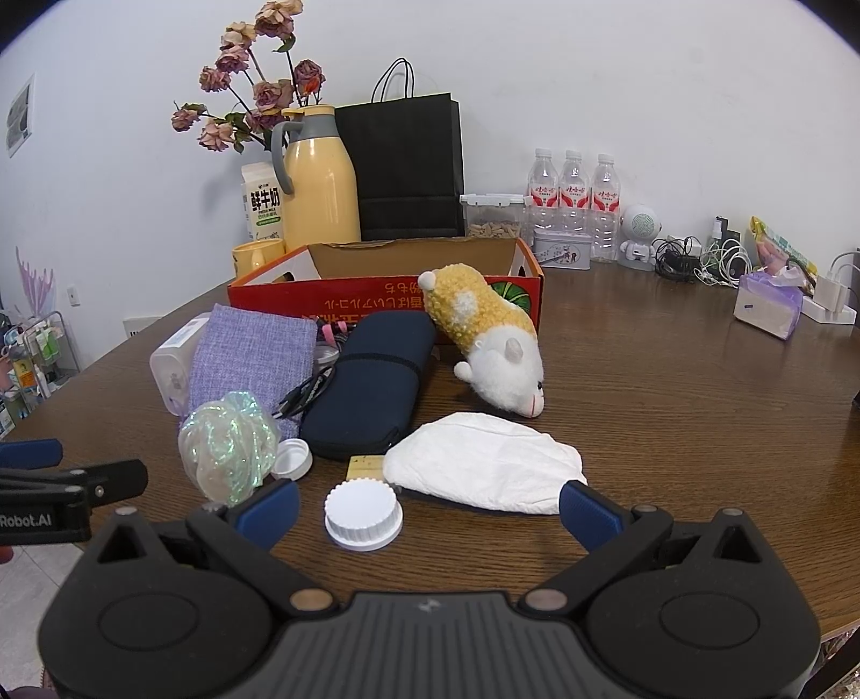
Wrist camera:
[request] A scanner reads this picture one horizontal line at a time, beginning with the bottom line. Which of the plush toy or the white lid does it reach first?
[reply] the white lid
[request] Held up at the same distance, which would hide a smaller area of the wall behind it, the dark blue case seen at (371, 382) or the white lid?
[reply] the white lid
